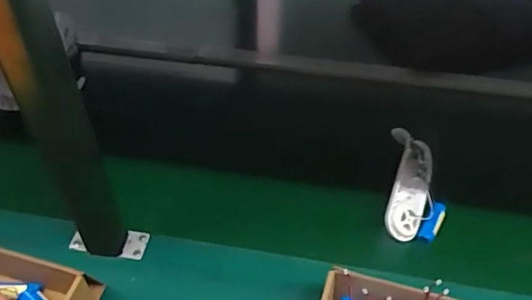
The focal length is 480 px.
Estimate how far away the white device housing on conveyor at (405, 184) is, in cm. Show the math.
Edge pixels: (406, 130), (398, 240)
True size ~ 15.3 cm
Size in pixels = sqrt((406 - 398)**2 + (240 - 130)**2) = 110 px
Depth = focal length * true size / size in pixels = 480 * 15.3 / 110 = 66.8 cm
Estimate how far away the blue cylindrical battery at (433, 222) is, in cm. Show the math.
Edge pixels: (441, 202), (424, 240)
True size ~ 5.4 cm
Size in pixels = sqrt((441 - 424)**2 + (240 - 202)**2) = 42 px
Depth = focal length * true size / size in pixels = 480 * 5.4 / 42 = 61.7 cm
